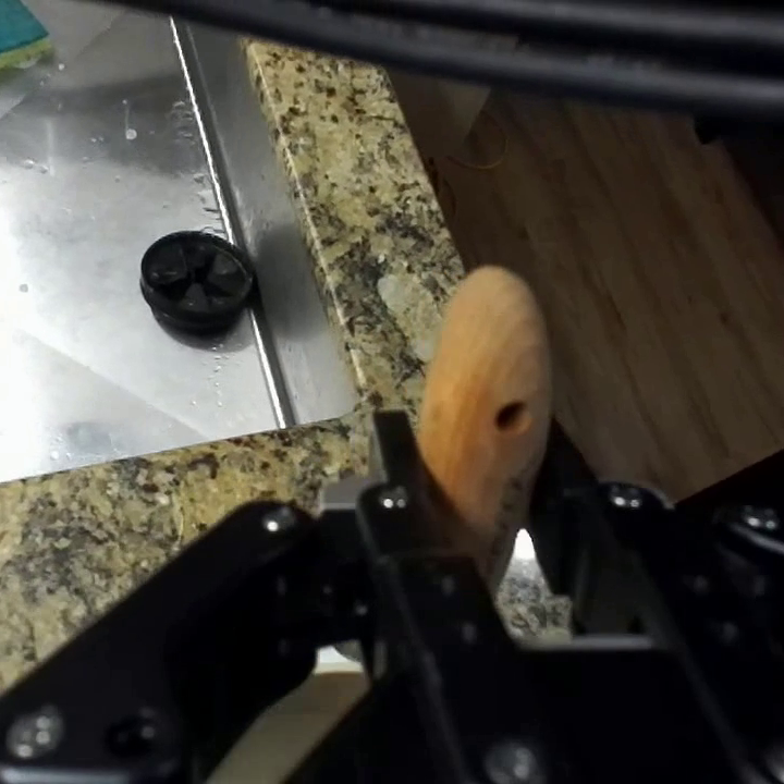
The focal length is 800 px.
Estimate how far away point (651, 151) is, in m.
1.829
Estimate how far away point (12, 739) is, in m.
0.079
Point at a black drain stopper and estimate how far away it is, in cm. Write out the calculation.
Position in the image: (197, 274)
Edge pixels: (141, 283), (256, 283)
Apparent size = 256 − 141 = 115 px
True size ≈ 8.6 cm
Depth = focal length × true size ÷ apparent size = 800 × 8.6 ÷ 115 = 59.8 cm
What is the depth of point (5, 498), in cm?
38.0
